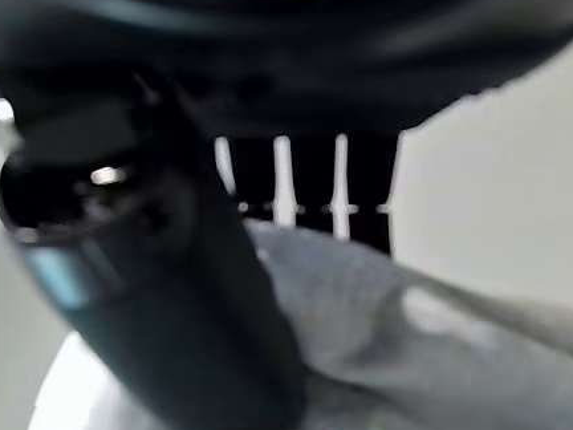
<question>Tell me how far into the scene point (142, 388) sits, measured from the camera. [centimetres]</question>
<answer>6 cm</answer>
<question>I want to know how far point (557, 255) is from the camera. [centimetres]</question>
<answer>54 cm</answer>
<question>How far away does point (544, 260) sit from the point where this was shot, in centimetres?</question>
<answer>54 cm</answer>
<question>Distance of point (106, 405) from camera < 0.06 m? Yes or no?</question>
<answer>no</answer>
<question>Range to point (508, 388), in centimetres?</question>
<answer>7 cm</answer>
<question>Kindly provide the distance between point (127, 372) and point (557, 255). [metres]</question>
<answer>0.62 m</answer>
